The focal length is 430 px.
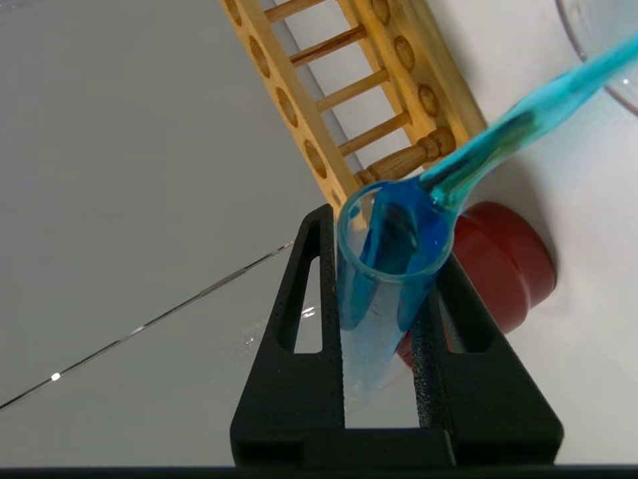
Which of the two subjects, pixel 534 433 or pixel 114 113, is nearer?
pixel 534 433

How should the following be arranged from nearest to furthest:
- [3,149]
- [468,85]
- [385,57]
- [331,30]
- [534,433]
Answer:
[534,433], [468,85], [385,57], [331,30], [3,149]

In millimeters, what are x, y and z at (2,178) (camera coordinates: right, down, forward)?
(-271, -52, 371)

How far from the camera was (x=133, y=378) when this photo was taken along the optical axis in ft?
1.294

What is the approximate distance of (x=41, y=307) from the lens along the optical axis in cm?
37.8

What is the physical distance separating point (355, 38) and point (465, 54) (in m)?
0.078

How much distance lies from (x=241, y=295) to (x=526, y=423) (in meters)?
0.365

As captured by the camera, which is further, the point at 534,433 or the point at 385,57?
the point at 385,57

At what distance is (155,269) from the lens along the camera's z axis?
1.305ft

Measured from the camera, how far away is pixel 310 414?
7.1cm

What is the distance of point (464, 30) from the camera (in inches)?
8.01

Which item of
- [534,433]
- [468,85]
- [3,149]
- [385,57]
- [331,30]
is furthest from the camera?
[3,149]

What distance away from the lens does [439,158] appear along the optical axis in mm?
240

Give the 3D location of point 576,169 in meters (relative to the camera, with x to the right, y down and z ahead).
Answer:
(0.114, -0.031, 0.185)

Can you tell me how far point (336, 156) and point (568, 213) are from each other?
11.7cm

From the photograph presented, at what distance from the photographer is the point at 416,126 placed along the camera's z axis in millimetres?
266

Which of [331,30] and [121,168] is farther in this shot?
[121,168]

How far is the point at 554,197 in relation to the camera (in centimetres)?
20.7

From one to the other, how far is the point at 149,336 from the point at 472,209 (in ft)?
0.998

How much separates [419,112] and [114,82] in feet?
0.942

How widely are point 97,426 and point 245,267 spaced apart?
7.58 inches

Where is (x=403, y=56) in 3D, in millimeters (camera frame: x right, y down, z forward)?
(49, -104, 242)

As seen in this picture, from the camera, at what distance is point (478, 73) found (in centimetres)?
21.0
